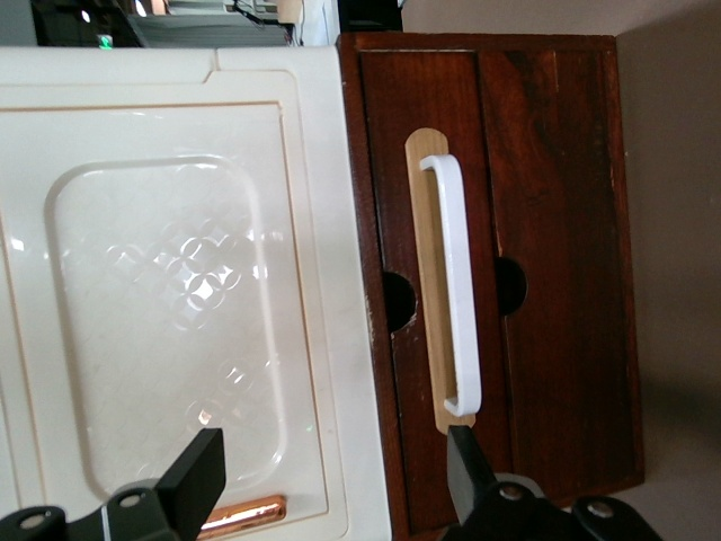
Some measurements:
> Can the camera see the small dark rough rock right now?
No
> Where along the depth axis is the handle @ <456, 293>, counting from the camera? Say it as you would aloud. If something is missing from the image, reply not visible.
Twenty-six centimetres
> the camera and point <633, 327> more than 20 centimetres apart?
Yes
